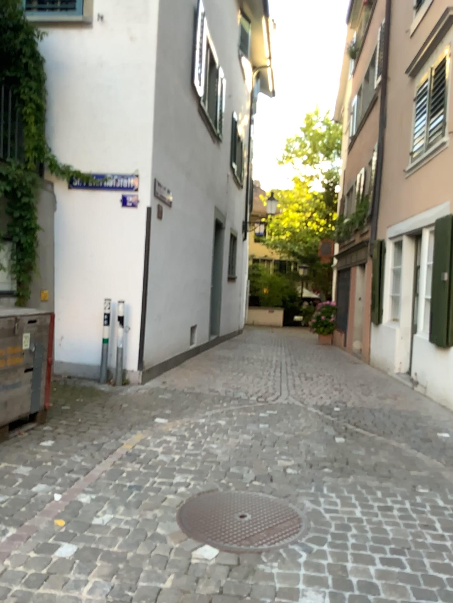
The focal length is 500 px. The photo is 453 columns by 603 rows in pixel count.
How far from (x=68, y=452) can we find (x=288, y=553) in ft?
6.09

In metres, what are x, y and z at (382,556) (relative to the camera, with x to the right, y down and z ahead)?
(0.74, 1.24, 2.36)

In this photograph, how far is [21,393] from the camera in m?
3.87

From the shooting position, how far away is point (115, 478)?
3145 millimetres

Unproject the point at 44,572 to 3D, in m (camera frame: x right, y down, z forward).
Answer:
(-0.77, 1.18, 2.11)

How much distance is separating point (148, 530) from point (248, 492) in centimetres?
75

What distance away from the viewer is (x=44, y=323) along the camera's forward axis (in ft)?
13.2

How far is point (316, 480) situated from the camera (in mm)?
3283

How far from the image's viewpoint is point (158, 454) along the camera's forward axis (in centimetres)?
361

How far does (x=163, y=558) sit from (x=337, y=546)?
853mm

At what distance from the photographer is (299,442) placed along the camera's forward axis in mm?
4066

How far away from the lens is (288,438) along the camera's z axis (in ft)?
13.7

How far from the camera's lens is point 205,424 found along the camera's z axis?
4.49 meters

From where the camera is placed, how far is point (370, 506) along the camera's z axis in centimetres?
291

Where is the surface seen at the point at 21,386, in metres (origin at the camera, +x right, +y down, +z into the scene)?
(-1.59, 0.71, 3.87)
